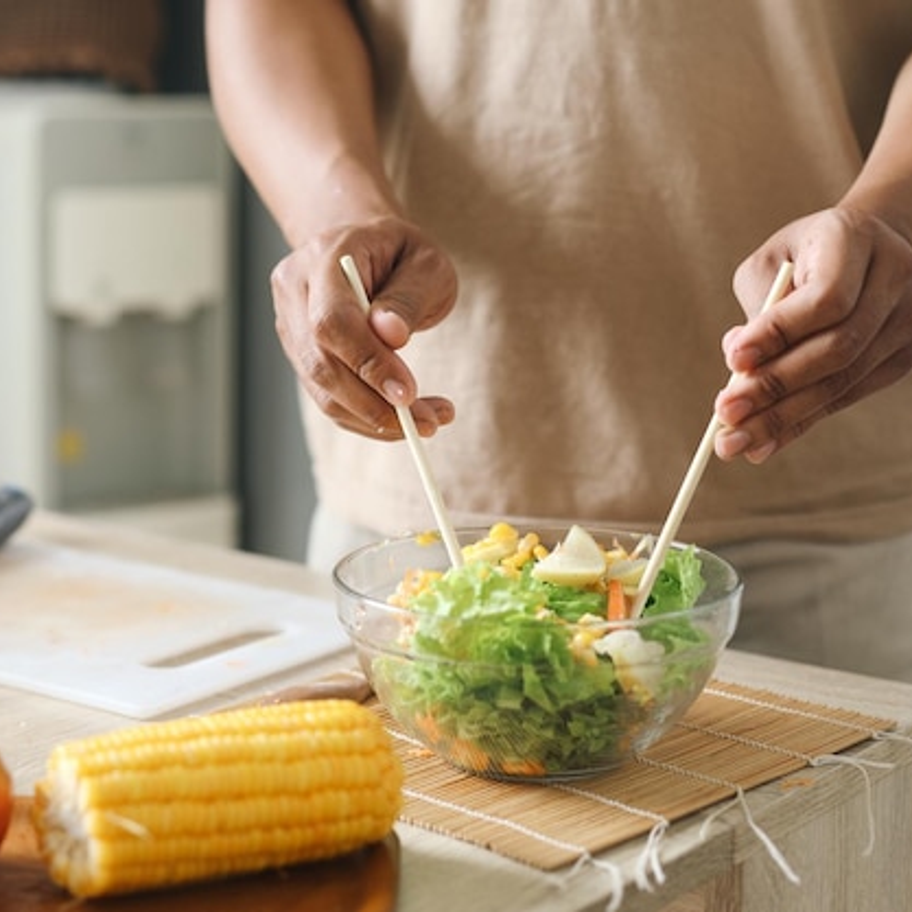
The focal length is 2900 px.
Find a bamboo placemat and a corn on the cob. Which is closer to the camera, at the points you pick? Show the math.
Bamboo placemat: at (641, 784), depth ≈ 138.4 cm
Corn on the cob: at (217, 797), depth ≈ 125.8 cm
Comparison: 125.8 < 138.4
Closer to the camera: corn on the cob
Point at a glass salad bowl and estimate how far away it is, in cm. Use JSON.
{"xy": [536, 646], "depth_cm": 133.6}
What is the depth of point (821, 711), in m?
1.504
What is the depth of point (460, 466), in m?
1.795
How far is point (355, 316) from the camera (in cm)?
149.8
